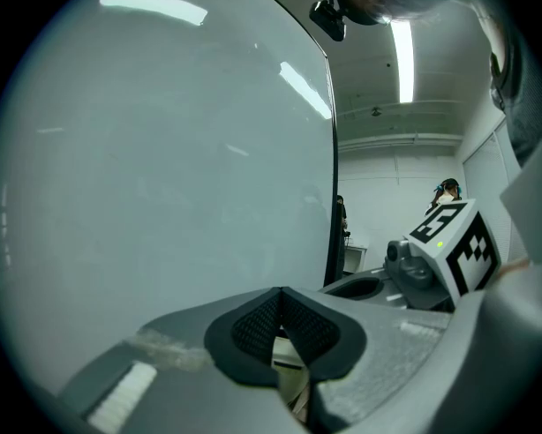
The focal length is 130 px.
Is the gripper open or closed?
Closed, or nearly so
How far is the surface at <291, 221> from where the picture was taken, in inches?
8.1 inches
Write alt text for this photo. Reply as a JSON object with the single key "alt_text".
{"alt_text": "Fisheye view over a gripper's dark fingers in a white room, with a large glossy pale panel on the left and people in the background on the right."}
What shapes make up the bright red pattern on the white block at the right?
The pattern is black, not red; it's made of squarish shapes.
